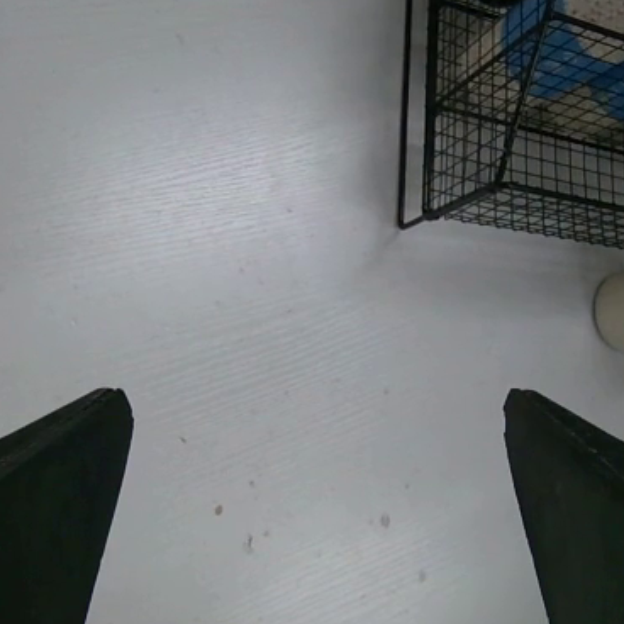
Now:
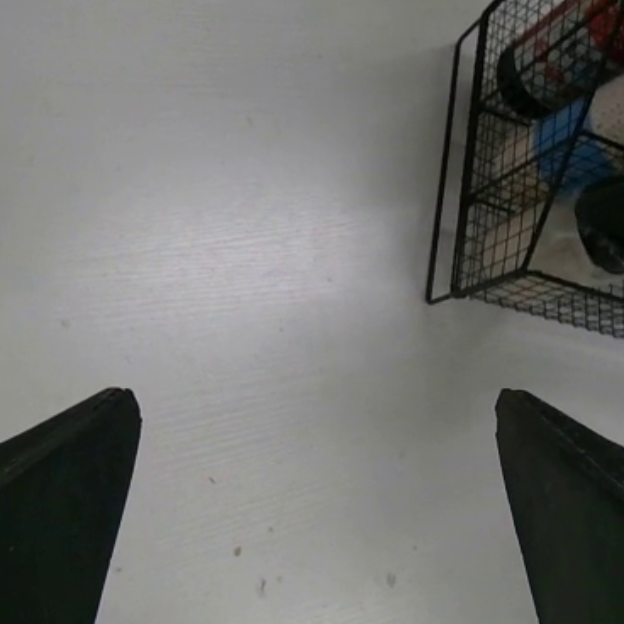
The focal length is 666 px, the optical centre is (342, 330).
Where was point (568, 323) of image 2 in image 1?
[554, 235]
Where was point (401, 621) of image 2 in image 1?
[398, 562]
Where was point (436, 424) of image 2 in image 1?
[420, 356]
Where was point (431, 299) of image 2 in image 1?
[403, 223]
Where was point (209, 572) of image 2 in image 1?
[190, 534]
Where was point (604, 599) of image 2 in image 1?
on the gripper
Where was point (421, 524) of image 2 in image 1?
[412, 461]
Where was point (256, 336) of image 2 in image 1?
[215, 281]
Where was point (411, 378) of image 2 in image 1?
[388, 310]
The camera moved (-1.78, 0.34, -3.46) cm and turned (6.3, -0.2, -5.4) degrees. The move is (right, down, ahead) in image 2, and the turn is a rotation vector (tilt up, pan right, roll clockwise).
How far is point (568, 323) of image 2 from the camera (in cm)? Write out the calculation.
In image 1: (554, 235)
Lens distortion: small
Without the rotation = (554, 235) rotated by (-6.3, 0.2, 5.4) degrees = (559, 329)
Parallax in x = 559 − 568 = -9 px, too small to triangulate
Estimated depth ≈ 52.4 cm
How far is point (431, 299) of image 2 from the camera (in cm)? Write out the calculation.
In image 1: (403, 223)
Lens distortion: small
Without the rotation = (403, 223) rotated by (-6.3, 0.2, 5.4) degrees = (411, 303)
Parallax in x = 411 − 431 = -20 px
Pixels from centre = 411 − 342 = 69 px
Depth = (focal length × move right − pixels from centre × move ahead) / parallax = (666 × (-1.78) − 69 × (-3.46)) / (-20) = (-1185.48 − (-238.74)) / (-20) = -946.74 / (-20) = 47.3 cm
